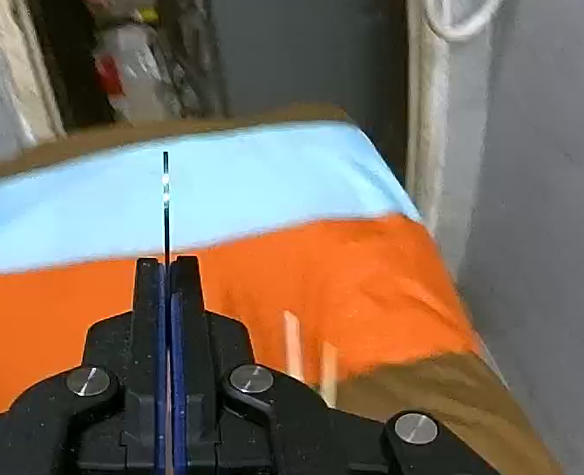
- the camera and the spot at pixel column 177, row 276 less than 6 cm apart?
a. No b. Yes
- a.
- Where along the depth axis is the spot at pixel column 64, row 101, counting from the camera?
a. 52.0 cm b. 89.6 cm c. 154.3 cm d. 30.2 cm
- b.
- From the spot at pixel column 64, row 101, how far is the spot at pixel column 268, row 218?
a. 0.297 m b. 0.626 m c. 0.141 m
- b.
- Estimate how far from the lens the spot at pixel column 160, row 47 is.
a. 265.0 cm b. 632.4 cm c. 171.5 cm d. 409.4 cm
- c.
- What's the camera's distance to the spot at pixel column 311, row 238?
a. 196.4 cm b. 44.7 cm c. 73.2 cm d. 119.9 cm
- b.
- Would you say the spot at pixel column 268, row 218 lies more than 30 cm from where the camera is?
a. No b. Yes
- b.
